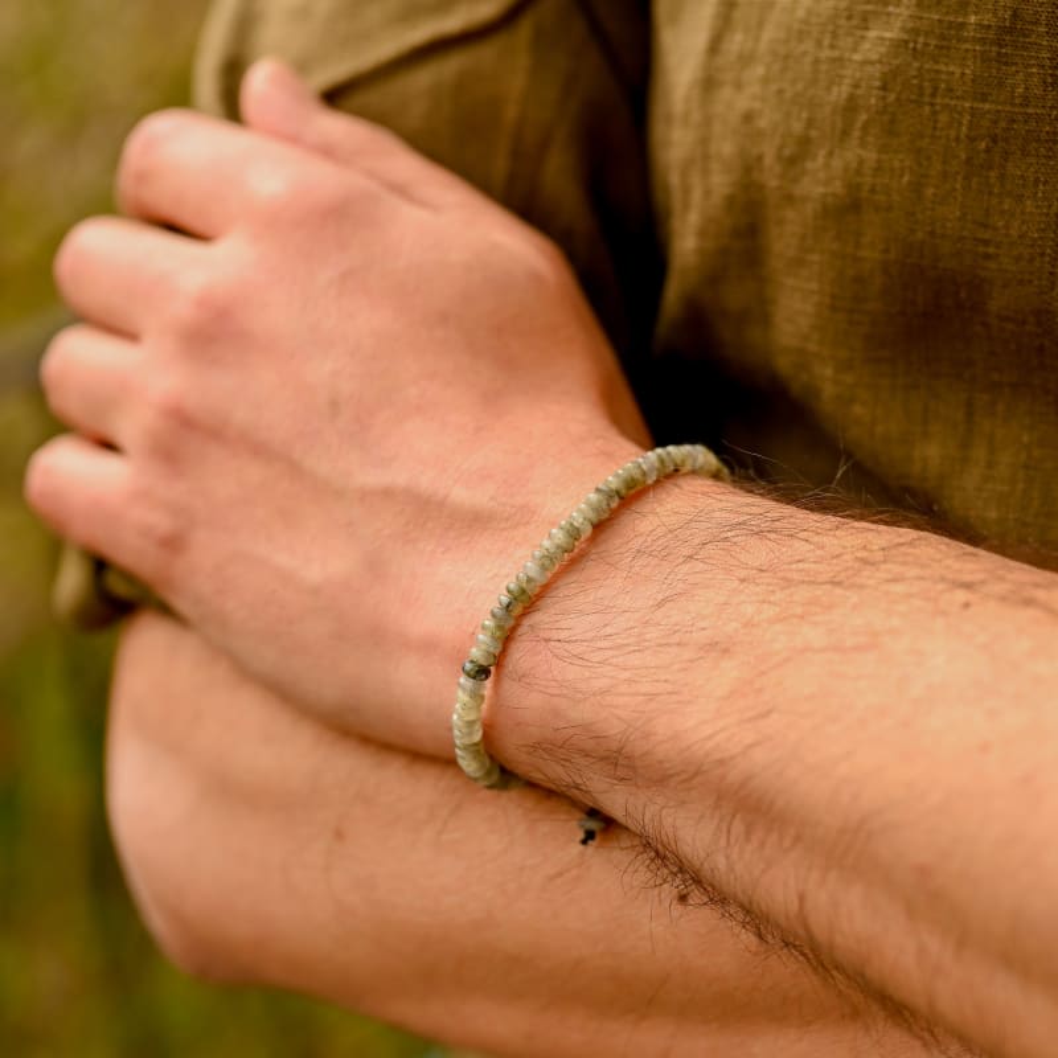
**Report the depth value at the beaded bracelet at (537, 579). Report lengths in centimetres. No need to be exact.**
I'd say 33 cm.

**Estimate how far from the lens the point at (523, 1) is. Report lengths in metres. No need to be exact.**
0.39 m.

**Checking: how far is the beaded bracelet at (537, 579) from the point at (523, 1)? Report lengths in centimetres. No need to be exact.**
My estimate is 12 cm.

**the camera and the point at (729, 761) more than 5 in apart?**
Yep

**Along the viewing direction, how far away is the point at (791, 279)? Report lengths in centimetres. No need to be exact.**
The depth is 36 cm.

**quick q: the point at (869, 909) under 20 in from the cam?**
Yep

